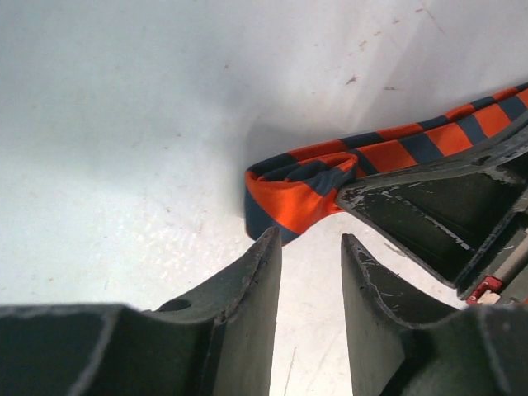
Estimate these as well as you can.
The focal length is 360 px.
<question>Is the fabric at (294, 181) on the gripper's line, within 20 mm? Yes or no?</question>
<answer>yes</answer>
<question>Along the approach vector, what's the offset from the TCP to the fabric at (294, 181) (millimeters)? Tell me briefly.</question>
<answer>36 mm ahead.</answer>
